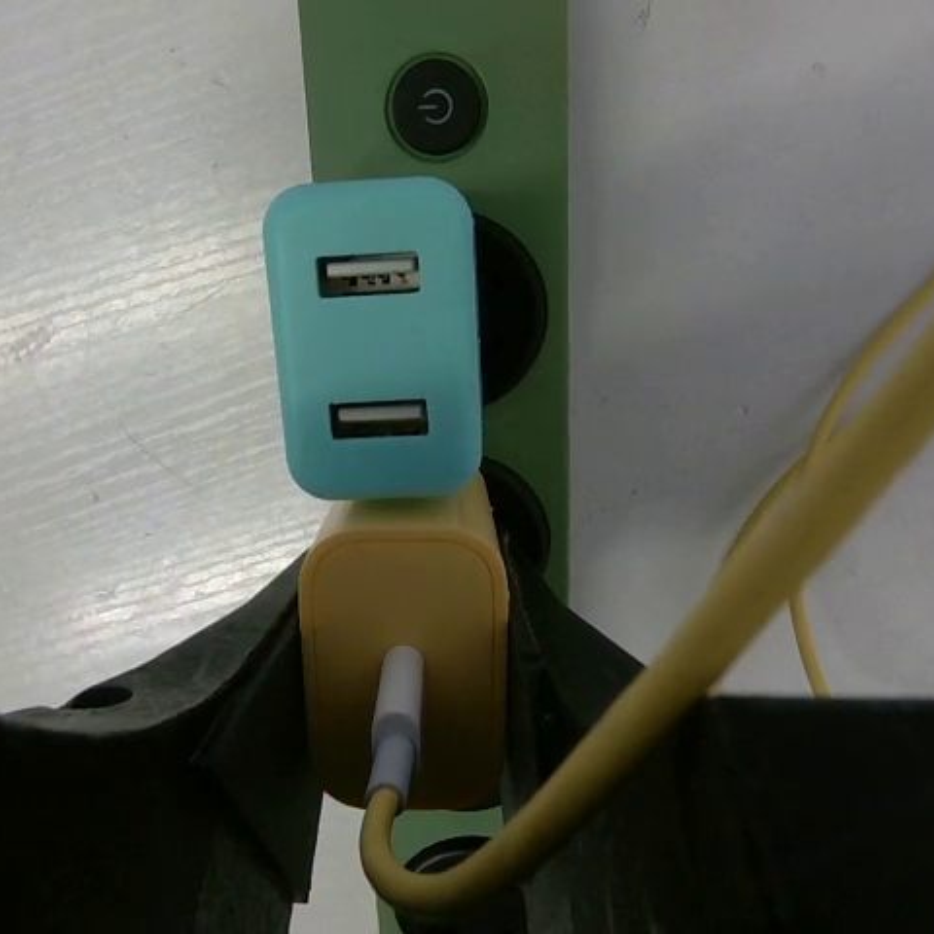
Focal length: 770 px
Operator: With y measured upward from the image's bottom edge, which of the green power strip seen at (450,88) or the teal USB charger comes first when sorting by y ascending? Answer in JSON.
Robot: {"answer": "the teal USB charger"}
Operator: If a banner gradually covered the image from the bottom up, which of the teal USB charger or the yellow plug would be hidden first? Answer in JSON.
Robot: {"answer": "the yellow plug"}
